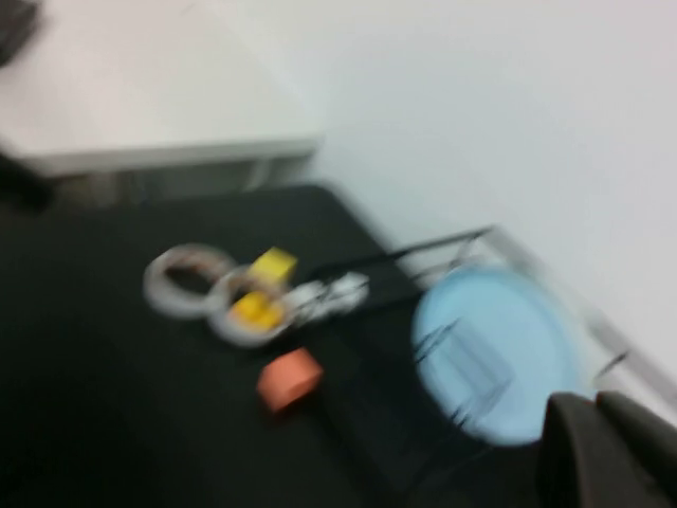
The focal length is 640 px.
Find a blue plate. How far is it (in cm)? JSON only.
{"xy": [492, 343], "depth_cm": 70.3}
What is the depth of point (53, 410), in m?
0.57
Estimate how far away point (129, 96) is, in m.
0.92
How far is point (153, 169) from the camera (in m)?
0.89
